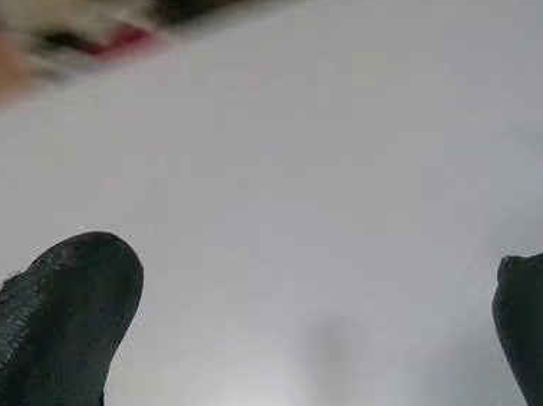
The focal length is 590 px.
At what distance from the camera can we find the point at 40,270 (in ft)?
0.265

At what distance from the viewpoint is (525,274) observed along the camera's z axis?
0.091 metres

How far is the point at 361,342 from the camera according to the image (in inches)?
9.30

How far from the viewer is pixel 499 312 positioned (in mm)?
101

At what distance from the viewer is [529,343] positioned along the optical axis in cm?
9.1

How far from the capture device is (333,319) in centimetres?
25.0

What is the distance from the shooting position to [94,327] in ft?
0.268

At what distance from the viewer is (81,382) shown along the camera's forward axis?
0.251ft

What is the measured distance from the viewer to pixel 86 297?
0.264 ft
